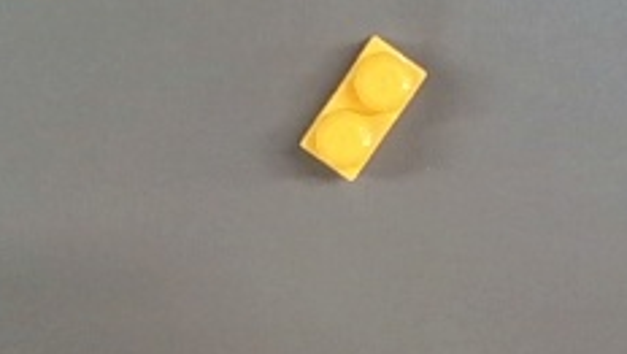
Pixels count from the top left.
Confirm or deny: the yellow block is wider than 1cm.
1) No
2) Yes
-> 2) Yes
What's the camera depth reading for the yellow block?
1) 47.8cm
2) 104.9cm
-> 1) 47.8cm
I'm curious how long the yellow block is.
1) 3.1cm
2) 6.0cm
-> 2) 6.0cm
